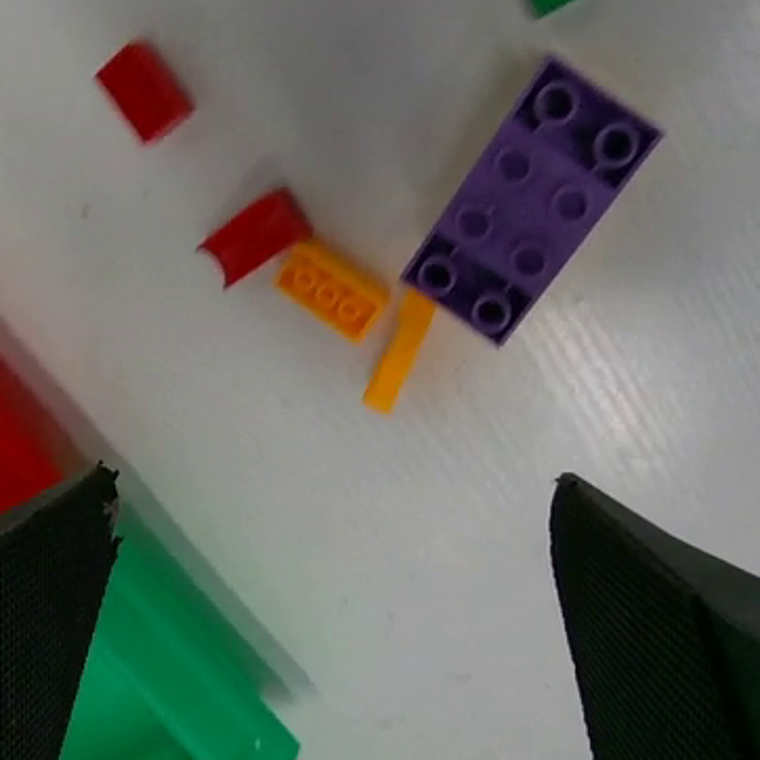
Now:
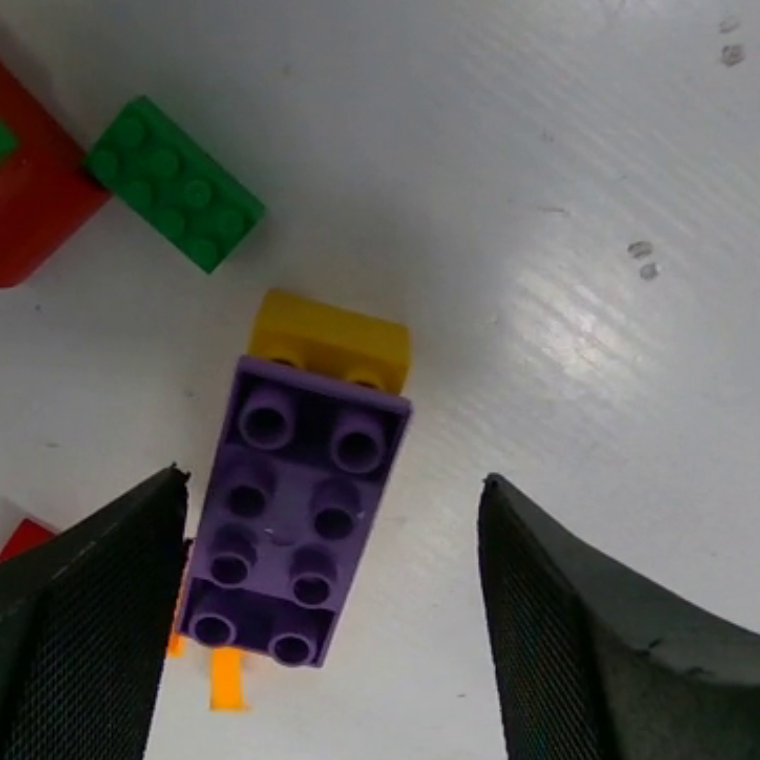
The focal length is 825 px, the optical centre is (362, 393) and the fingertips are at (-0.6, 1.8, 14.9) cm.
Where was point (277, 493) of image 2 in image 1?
[538, 169]
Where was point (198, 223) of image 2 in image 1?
out of view
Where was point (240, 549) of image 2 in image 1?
[490, 206]
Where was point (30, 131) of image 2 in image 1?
out of view
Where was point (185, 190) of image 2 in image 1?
out of view
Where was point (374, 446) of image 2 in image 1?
[629, 147]
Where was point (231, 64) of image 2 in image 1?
out of view
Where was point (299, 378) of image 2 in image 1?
[591, 82]
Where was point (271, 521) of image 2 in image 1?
[524, 190]
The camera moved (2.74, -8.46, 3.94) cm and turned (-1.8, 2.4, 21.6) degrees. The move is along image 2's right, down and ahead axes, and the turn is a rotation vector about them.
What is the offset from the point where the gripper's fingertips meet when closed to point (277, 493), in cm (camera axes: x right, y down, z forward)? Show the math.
Match in image 1: (538, 169)
Lens distortion: small
With the camera's turn undone = (538, 169) rotated by (1.8, -2.4, -21.6) degrees = (405, 100)
Disparity in y = 100 − 493 = -393 px
Pixels from centre = 100 − 393 = -293 px
Depth = (focal length × move down − pixels from centre × move ahead) ÷ disparity = (825 × (-8.46) − (-293) × 3.94) ÷ (-393) = (-6979.5 − (-1154.42)) ÷ (-393) = -5825.08 ÷ (-393) = 14.8 cm
Right of the camera = (x − centre x) × depth ÷ focal length = (277 − 362) × 14.8 ÷ 825 = -1.5 cm
Down from the camera = (y − centre y) × depth ÷ focal length = (493 − 393) × 14.8 ÷ 825 = 1.8 cm
From the fingertips = (right, down, depth) − fingertips = (-1.5, 1.8, 14.8) − (-0.6, 1.8, 14.9) = (-0.9, 0.0, -0.1) cm
Would closing now pinch that exact spot? yes
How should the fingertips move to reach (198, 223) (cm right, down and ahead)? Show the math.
Match in image 1: out of view, so can't triangulate
Depth ≈ 15.8 cm
Right of the camera = (x − centre x) × depth ÷ focal length = (198 − 362) × 15.8 ÷ 825 = -3.1 cm
Down from the camera = (y − centre y) × depth ÷ focal length = (223 − 393) × 15.8 ÷ 825 = -3.3 cm
From the fingertips = (right, down, depth) − fingertips = (-3.1, -3.3, 15.8) − (-0.6, 1.8, 14.9) = (-2.5, -5.1, 0.9) cm
Would closing now pinch that exact spot? no
